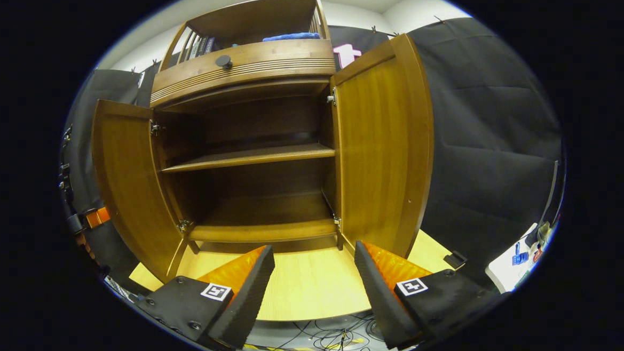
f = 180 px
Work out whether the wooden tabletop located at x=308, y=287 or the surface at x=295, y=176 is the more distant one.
Farther: the surface at x=295, y=176
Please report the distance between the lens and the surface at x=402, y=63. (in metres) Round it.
Around 0.16 metres.
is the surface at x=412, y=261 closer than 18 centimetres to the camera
no
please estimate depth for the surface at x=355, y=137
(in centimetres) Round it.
35 centimetres, roughly.
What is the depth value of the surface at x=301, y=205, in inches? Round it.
Estimated at 30 inches.
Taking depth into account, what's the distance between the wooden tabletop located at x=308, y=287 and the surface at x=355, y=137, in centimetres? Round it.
48 centimetres or so.
